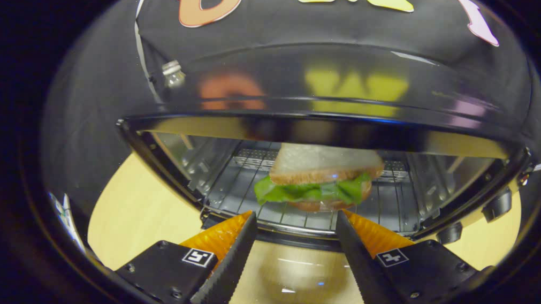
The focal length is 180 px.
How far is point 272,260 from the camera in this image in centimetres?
18.6

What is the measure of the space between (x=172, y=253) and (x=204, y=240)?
2.9 cm

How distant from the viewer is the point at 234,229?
109 mm

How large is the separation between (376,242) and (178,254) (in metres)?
0.111

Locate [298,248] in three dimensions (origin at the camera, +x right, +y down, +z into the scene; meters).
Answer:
(0.033, 0.147, 0.194)

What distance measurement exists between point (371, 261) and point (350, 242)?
37 mm

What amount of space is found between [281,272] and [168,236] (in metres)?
0.218

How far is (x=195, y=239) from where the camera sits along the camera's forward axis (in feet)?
0.288

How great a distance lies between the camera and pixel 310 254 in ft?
0.605

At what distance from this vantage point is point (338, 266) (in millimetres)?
163

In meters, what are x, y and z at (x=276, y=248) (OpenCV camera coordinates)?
(0.004, 0.147, 0.199)

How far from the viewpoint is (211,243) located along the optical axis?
0.284 ft

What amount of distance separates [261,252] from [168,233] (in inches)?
7.58

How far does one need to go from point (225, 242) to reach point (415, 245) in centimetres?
11.0

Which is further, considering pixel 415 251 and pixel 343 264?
pixel 343 264

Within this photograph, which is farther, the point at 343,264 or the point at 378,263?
the point at 343,264

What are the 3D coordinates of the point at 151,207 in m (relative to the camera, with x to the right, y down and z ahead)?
(-0.268, 0.140, 0.295)

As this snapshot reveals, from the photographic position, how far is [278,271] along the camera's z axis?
0.569 feet

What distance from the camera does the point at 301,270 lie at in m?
0.170

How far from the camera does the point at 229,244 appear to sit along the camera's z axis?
9.0cm
